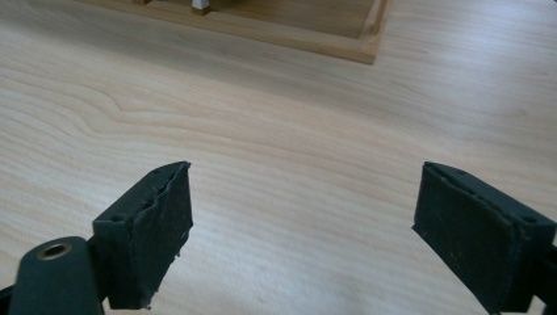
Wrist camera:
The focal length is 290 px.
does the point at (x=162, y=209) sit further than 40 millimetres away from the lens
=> Yep.
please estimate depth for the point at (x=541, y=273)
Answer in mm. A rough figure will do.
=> 63
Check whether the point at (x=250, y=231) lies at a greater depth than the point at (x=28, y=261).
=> Yep.
